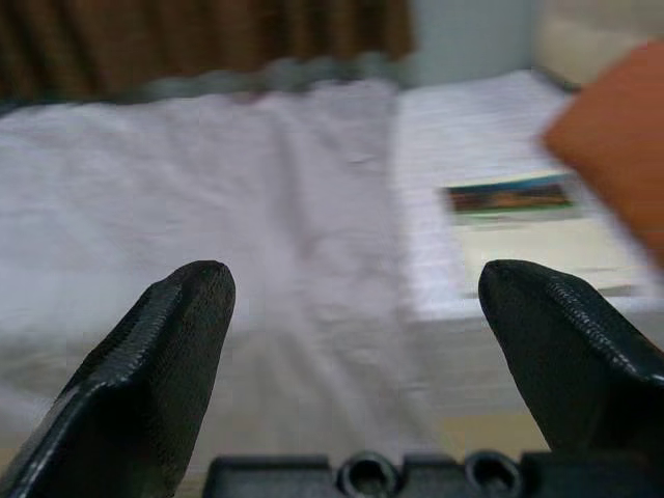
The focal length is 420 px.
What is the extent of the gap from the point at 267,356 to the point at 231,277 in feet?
1.53

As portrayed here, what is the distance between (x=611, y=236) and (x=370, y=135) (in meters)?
0.51

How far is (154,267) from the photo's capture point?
2.020ft

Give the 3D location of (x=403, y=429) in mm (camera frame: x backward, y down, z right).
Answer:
(-556, 243, 94)

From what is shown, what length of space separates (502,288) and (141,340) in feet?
0.24

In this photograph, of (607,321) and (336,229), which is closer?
(607,321)

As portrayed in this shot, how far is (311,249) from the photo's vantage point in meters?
0.63

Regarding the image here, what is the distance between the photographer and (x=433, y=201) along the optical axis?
2.337ft

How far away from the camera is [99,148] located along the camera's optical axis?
1038 millimetres

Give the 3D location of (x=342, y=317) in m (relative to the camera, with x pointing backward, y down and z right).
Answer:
(-0.536, 0.093, 0.014)

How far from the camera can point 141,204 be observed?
0.81 meters

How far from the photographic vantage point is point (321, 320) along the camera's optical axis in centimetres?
54.0

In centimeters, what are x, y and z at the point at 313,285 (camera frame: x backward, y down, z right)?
(-57.2, 5.5, -2.5)

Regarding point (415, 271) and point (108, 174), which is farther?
point (108, 174)

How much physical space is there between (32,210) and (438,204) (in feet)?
2.56

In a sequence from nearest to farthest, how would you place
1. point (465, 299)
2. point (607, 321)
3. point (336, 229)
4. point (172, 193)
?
1. point (607, 321)
2. point (465, 299)
3. point (336, 229)
4. point (172, 193)

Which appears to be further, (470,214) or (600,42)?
(600,42)

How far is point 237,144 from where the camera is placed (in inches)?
38.62

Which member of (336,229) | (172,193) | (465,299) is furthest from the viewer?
(172,193)

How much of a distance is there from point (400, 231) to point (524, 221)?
184mm

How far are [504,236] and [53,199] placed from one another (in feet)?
2.82

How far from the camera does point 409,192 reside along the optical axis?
0.75 metres

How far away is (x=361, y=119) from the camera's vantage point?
100.1 centimetres
